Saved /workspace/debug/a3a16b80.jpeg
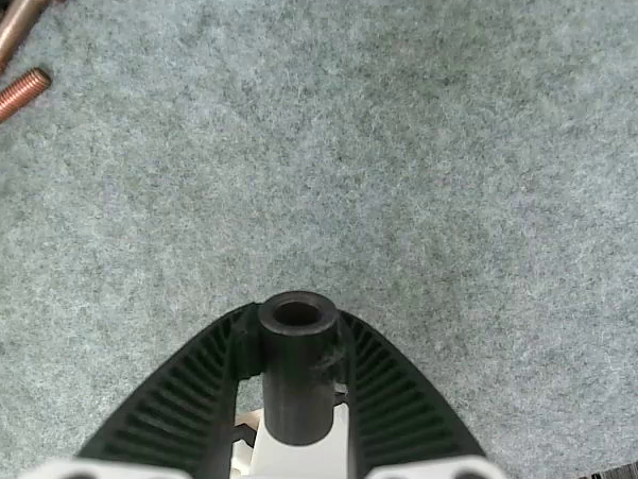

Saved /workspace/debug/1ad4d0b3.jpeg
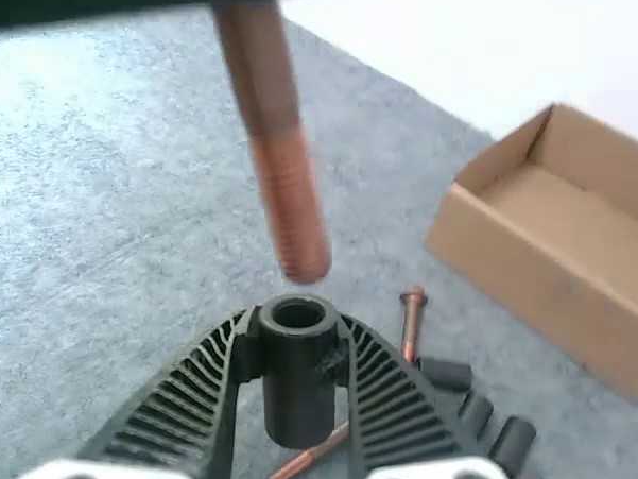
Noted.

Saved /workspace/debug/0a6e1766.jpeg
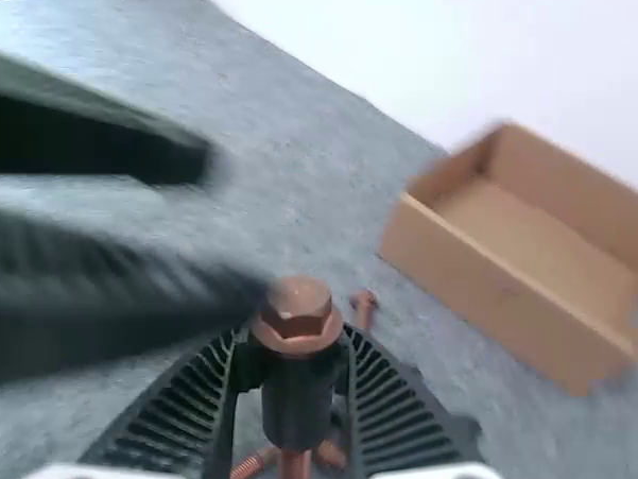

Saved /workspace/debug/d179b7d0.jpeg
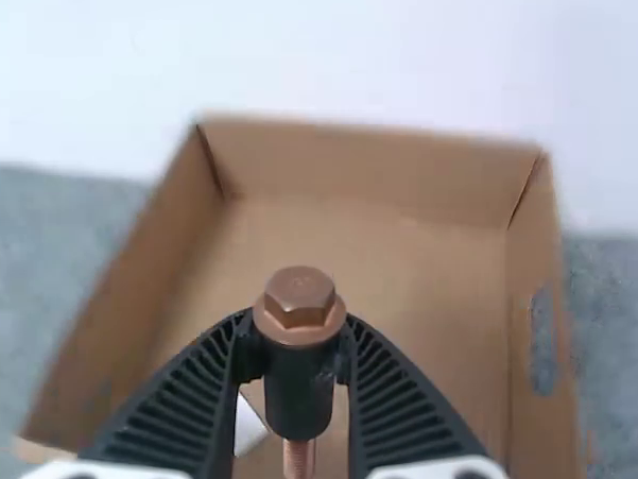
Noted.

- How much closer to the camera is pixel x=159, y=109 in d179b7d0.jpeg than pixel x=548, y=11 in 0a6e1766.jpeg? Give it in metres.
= 0.120
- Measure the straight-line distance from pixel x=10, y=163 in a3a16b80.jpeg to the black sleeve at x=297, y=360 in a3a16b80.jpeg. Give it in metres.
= 0.185
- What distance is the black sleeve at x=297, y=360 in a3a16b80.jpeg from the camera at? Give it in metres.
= 0.116
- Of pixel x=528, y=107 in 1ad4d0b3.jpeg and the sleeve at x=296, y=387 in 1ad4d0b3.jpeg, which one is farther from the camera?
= pixel x=528, y=107 in 1ad4d0b3.jpeg
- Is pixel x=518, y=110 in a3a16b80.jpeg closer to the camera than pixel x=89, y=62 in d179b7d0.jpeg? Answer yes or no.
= yes
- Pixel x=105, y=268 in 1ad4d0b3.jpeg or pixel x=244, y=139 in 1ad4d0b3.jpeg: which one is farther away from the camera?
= pixel x=244, y=139 in 1ad4d0b3.jpeg
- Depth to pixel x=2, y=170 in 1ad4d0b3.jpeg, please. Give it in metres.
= 0.397
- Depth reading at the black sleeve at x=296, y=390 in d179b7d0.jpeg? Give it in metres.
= 0.120
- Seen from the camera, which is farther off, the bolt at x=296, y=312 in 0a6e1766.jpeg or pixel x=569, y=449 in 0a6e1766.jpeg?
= pixel x=569, y=449 in 0a6e1766.jpeg
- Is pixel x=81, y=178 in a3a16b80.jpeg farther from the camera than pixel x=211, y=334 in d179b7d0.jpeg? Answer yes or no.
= yes
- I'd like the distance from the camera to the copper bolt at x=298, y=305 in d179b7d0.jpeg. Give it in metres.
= 0.107
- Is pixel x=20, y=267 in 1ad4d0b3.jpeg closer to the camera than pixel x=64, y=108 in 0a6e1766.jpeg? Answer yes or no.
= no
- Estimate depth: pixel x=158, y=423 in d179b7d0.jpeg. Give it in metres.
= 0.087
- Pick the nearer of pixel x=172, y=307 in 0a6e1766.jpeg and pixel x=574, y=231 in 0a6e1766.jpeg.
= pixel x=172, y=307 in 0a6e1766.jpeg
